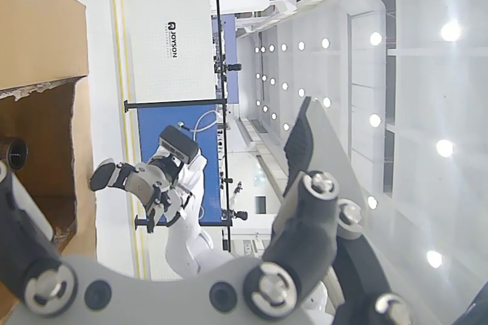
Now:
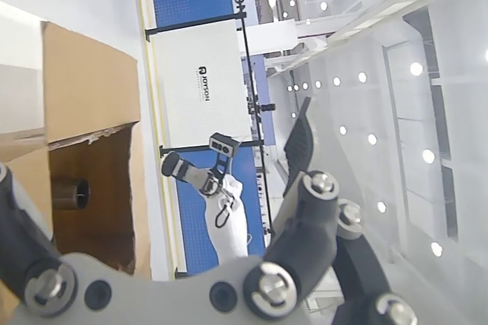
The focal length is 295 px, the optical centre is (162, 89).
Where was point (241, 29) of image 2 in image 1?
out of view
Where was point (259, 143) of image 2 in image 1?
[222, 101]
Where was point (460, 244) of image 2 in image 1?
[394, 199]
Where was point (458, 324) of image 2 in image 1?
[385, 270]
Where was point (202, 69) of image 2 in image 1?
[171, 25]
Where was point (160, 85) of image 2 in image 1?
[127, 39]
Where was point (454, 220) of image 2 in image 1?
[390, 178]
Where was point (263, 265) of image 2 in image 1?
on the gripper
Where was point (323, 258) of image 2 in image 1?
on the gripper
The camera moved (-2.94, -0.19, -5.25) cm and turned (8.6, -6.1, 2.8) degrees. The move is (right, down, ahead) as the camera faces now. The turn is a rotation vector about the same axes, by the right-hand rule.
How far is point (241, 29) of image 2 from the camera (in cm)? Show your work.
Same point in image 1: out of view, so can't triangulate
Depth by eye ≈ 312.3 cm
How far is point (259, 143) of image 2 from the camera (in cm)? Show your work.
Same point in image 1: (222, 101)
Lens distortion: small
With the camera's turn undone = (222, 101) rotated by (-8.6, 6.1, -2.8) degrees = (259, 143)
Parallax in x = 259 - 259 = 0 px, too small to triangulate
Depth by eye ≈ 306.6 cm
